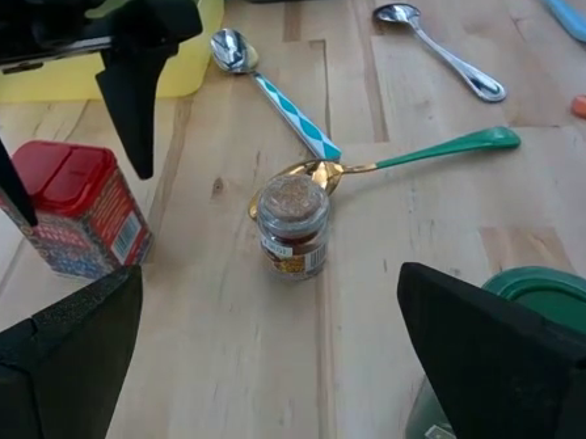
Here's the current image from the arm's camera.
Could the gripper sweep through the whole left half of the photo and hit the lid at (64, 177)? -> Yes
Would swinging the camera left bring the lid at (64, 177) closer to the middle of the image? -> Yes
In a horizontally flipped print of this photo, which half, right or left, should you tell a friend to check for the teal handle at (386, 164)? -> Left
